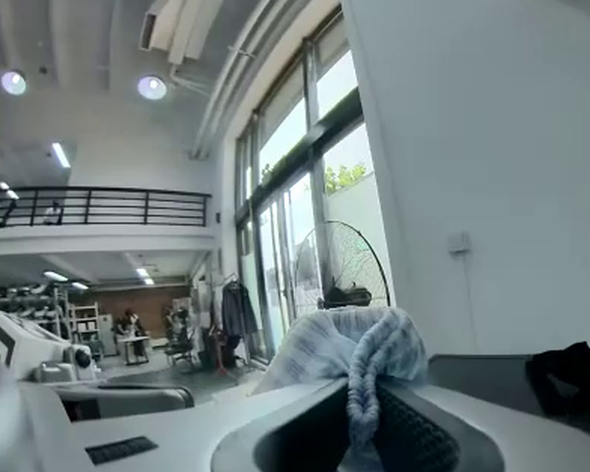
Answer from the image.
### Which is nearer in depth, the surface at (342, 122) or the surface at (542, 268)?
surface at (542, 268)

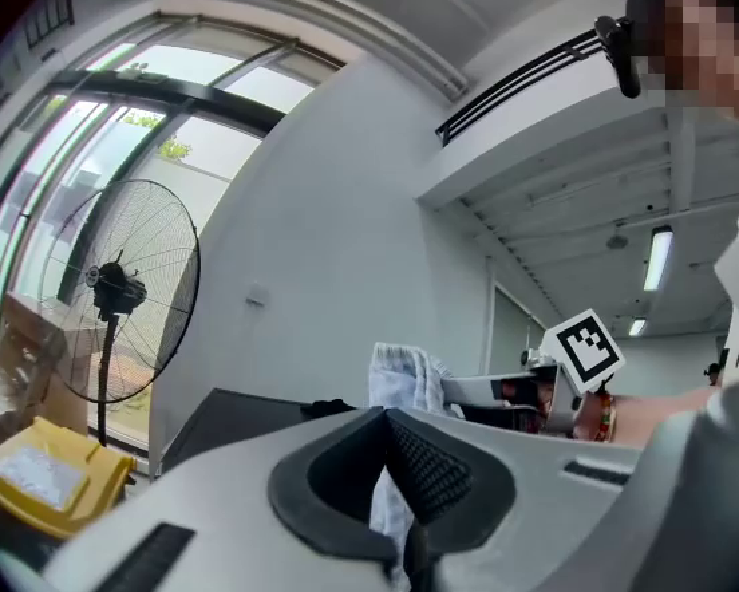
### Which is nearer in depth, the cloth @ (406, 373) or the surface at (317, 229)?
cloth @ (406, 373)

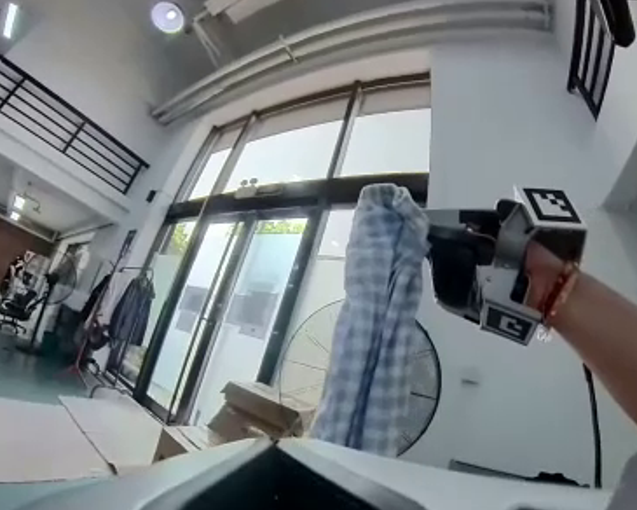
### Which is nearer in depth, the surface at (297, 383) or the surface at (203, 248)?
surface at (297, 383)

